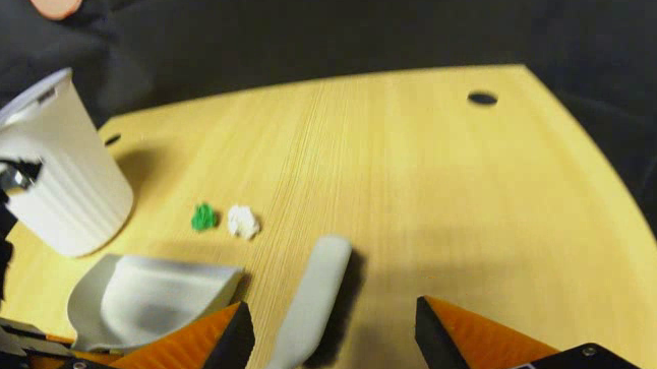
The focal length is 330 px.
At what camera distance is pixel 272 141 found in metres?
0.47

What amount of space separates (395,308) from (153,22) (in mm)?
659

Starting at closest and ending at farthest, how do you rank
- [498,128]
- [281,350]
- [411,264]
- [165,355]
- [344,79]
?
[165,355] < [281,350] < [411,264] < [498,128] < [344,79]

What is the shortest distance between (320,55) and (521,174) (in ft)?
1.37

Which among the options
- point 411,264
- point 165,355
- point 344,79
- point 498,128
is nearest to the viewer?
point 165,355

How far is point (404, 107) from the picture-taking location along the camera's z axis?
0.49m

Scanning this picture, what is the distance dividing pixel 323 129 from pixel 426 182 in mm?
187

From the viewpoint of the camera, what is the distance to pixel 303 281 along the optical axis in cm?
25.1

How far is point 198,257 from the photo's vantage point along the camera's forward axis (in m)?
0.33

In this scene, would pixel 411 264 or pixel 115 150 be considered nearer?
pixel 411 264

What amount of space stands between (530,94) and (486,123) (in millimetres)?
152

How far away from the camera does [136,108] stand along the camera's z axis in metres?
0.66

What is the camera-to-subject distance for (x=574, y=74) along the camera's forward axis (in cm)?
50.3

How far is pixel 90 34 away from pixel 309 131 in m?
0.56

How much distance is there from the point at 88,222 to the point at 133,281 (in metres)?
0.12

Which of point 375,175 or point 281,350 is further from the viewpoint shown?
point 375,175

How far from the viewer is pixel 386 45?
1.755ft

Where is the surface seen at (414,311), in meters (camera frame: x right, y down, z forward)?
(0.073, 0.124, 0.253)

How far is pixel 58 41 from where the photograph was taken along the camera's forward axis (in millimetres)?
487

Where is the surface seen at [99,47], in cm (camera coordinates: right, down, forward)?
(-50.3, -33.2, 52.0)

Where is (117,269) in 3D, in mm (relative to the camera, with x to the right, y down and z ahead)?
(-248, 120, 316)

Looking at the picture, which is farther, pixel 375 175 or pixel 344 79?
pixel 344 79

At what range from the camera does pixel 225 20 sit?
49.9 cm
